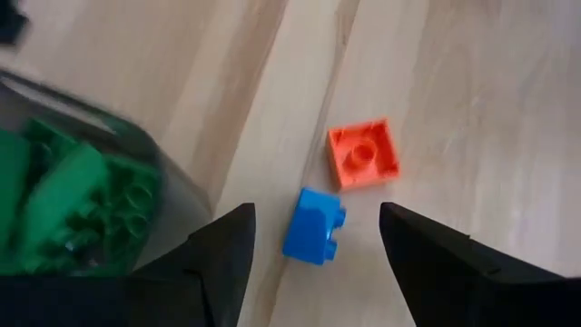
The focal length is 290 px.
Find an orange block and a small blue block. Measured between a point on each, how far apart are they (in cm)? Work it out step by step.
Orange block: pixel (364, 162), depth ≈ 15.5 cm
Small blue block: pixel (310, 245), depth ≈ 14.8 cm
Difference across the image ≈ 5.1 cm
Depth difference = 15.5 - 14.8 = 0.7 cm
Straight-line distance = √(difference across the image² + depth difference²) = √(5.1² + 0.7²) = 5.1 cm
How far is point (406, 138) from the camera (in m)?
0.178
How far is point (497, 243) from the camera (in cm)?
16.1
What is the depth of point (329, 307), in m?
0.155
